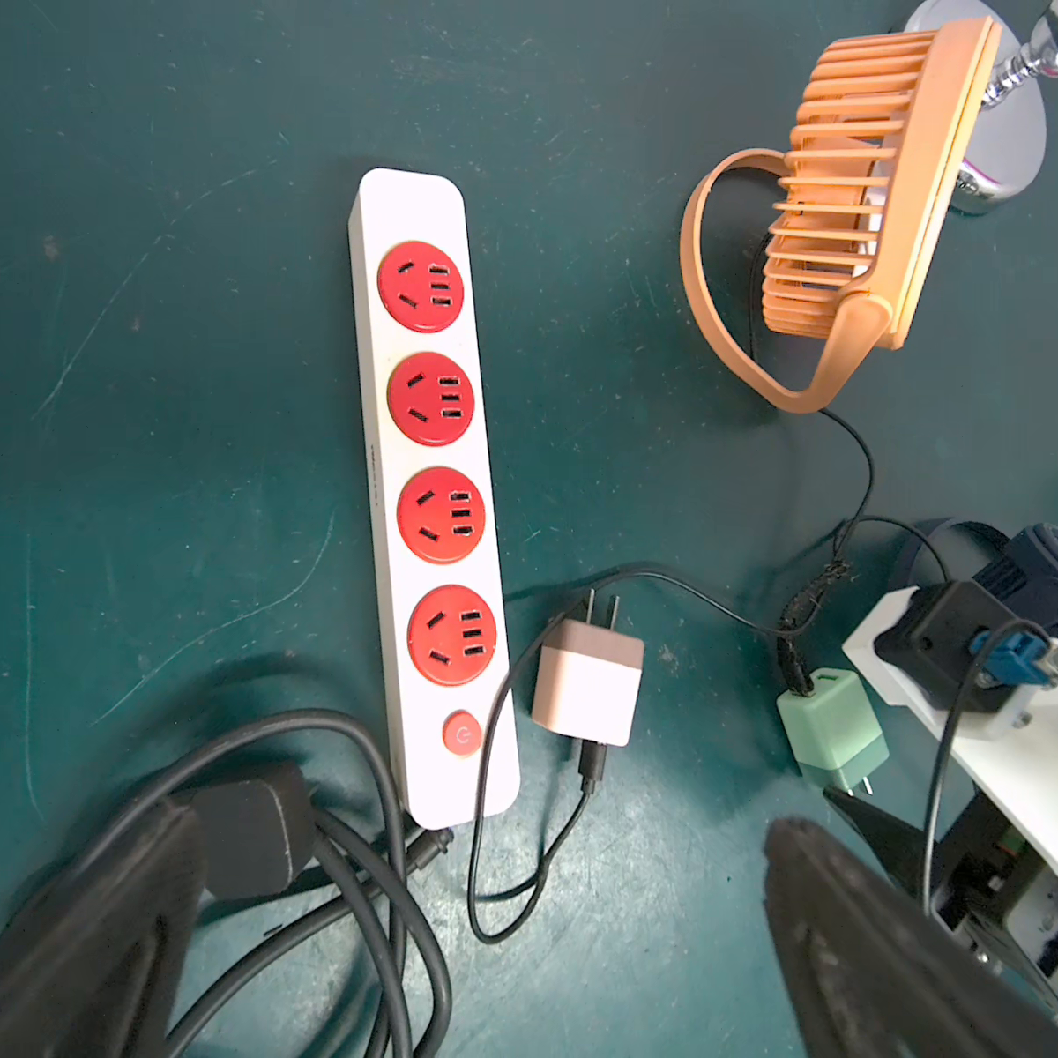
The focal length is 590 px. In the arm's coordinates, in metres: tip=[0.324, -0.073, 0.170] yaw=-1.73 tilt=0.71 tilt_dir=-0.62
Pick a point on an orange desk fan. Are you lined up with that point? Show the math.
Orange desk fan: pixel (890, 108)
Where the gripper would land if lowered vertically: (357, 718)
Gap right in the picture ~ 0.191 m
Gap up in the picture ~ 0.220 m
Picture right, in the arm's axes = (cos(yaw), sin(yaw)) = (cos(-1.73), sin(-1.73)) = (-0.159, -0.987)
Picture up, in the arm's axes = (-sin(yaw), cos(yaw)) = (0.987, -0.159)
Move = gap right * picture right + gap up * picture up = 0.191 * (-0.159, -0.987) + 0.220 * (0.987, -0.159) = (0.187, -0.223) m
Goal = tip + move = (0.324, -0.073) + (0.187, -0.223) = (0.511, -0.296) m
Length of the move = sqrt(0.187**2 + (-0.223)**2) = 0.291 m
Lined up (within 0.02 m)? 0.291 >= 0.02, so no
